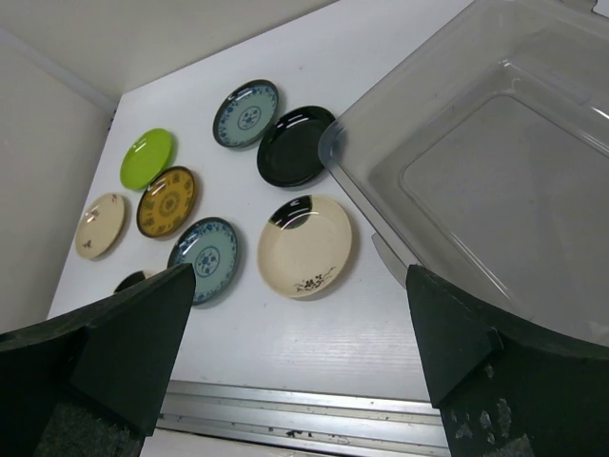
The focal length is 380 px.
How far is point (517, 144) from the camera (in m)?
0.449
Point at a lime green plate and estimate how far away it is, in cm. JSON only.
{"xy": [147, 159], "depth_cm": 81.1}
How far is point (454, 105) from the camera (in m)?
0.510
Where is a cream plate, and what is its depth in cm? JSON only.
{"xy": [100, 226], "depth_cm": 80.0}
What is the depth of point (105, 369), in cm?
8.8
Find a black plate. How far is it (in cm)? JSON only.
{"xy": [288, 159], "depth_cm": 61.1}
